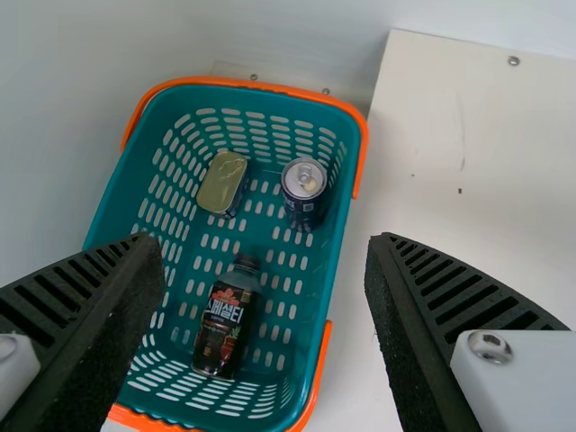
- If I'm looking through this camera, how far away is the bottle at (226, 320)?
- 457 millimeters
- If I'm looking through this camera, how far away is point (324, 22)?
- 521 millimeters
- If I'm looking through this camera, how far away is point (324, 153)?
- 500 millimeters
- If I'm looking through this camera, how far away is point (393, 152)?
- 440 millimeters
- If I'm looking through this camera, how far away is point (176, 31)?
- 561 millimeters
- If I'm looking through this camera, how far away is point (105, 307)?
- 83 millimeters
